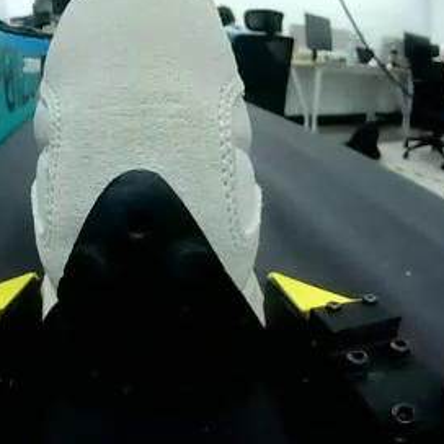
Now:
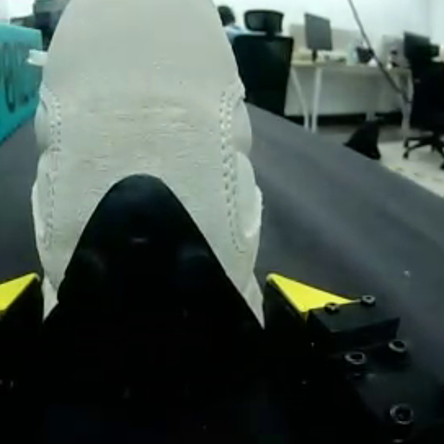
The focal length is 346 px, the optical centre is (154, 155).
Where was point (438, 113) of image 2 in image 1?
[438, 113]
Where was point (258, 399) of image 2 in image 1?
[259, 399]
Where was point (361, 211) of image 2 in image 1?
[361, 210]
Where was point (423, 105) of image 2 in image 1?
[423, 105]
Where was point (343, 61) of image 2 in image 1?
[343, 61]
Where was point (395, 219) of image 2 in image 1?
[396, 218]
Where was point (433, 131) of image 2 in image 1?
[433, 131]
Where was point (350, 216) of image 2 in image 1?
[350, 215]
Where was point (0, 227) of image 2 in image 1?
out of view
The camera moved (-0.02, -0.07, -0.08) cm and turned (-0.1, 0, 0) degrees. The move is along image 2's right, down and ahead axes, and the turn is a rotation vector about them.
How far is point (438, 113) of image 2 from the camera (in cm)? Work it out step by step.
Match in image 1: (438, 113)
Lens distortion: too large to triangulate
Depth ≈ 245.1 cm
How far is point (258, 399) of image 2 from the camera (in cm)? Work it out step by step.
Match in image 1: (259, 399)
Lens distortion: too large to triangulate
Depth ≈ 8.2 cm
